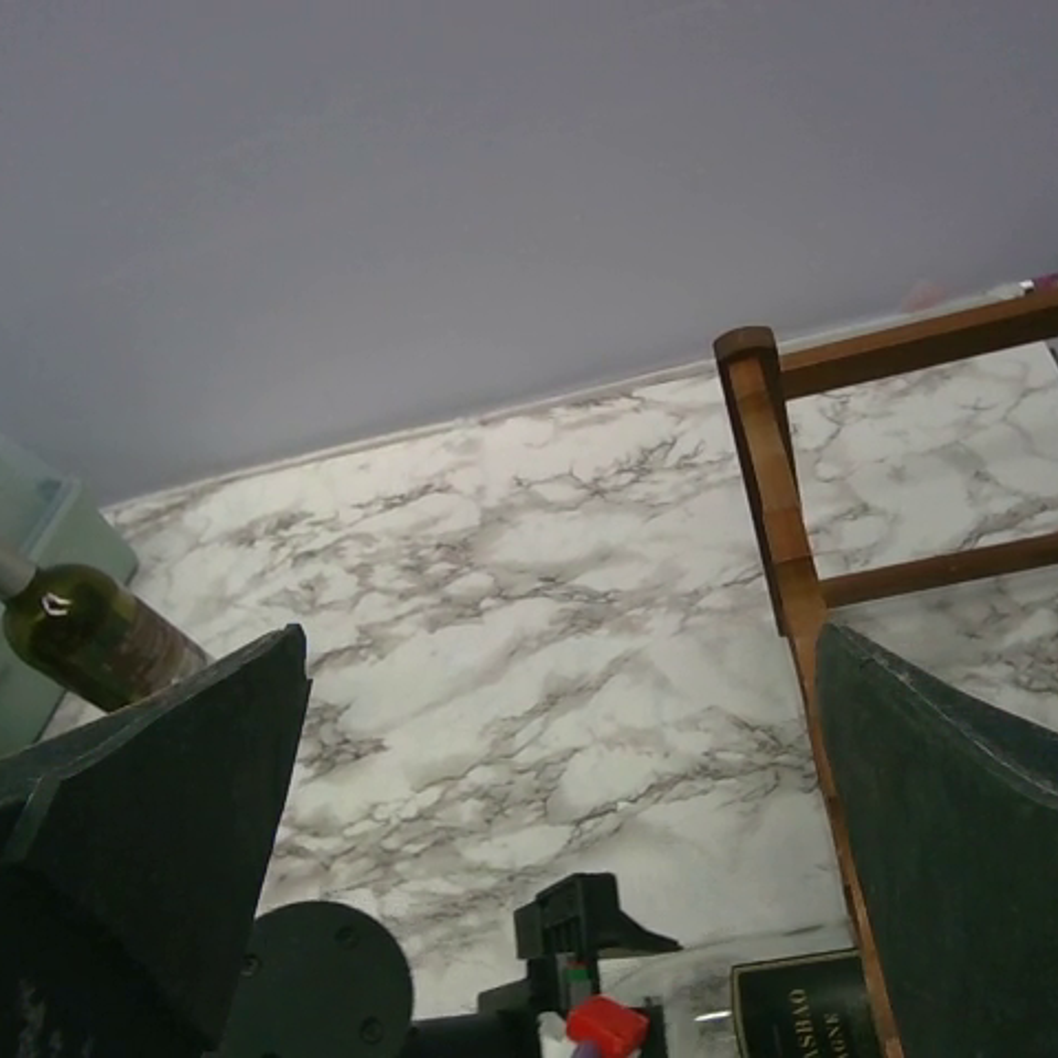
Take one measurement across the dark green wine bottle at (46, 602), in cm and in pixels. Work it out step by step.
True span ≈ 6.4 cm
Endpoints: (13, 647), (75, 564)
Apparent span = √((75 - 13)² + (647 - 564)²) = 104 px
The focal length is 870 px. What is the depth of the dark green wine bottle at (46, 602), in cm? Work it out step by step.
Depth = focal length × true span / apparent span = 870 × 6.4 / 104 = 53.5 cm
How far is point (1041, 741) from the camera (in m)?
0.092
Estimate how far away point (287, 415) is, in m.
0.856
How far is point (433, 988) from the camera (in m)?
0.537
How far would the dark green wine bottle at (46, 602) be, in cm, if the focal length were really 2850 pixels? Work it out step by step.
Depth = focal length × true span / apparent span = 2850 × 6.4 / 104 = 175.4 cm
